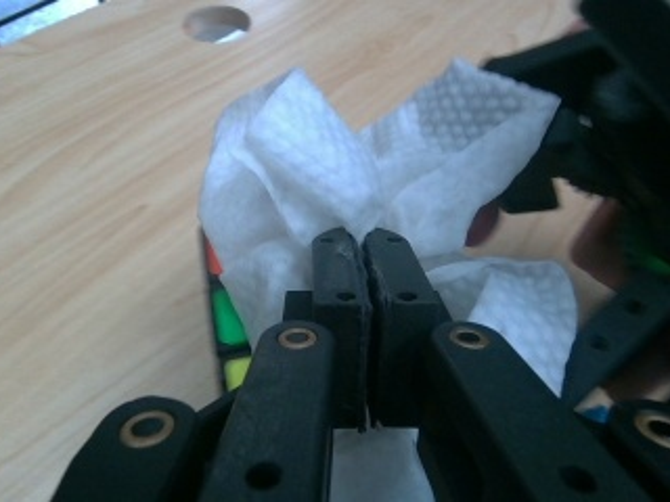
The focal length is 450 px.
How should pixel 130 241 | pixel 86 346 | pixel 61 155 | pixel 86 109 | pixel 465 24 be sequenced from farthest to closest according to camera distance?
pixel 465 24
pixel 86 109
pixel 61 155
pixel 130 241
pixel 86 346

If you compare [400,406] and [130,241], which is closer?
[400,406]

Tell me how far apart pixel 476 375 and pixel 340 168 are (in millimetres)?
56

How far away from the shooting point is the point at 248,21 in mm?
331

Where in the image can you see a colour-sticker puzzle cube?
(222,327)

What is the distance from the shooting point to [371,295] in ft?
0.283

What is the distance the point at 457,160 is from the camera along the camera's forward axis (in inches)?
4.47

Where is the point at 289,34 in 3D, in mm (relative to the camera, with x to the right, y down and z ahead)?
(-33, -156, 323)

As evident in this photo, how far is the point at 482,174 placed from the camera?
0.113m

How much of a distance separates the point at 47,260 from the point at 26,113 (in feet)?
0.374

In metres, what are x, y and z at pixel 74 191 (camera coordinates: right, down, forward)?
(-0.138, -0.032, 0.232)

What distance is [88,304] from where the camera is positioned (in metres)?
0.198

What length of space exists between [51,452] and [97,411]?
2.0 cm

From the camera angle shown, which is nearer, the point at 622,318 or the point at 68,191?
the point at 622,318

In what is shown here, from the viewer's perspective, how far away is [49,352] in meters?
0.184

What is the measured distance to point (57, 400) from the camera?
0.571 feet

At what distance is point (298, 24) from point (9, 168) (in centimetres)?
21.6

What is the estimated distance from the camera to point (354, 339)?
77 millimetres

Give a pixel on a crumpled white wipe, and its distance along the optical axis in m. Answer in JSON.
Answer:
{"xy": [321, 178], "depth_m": 0.100}
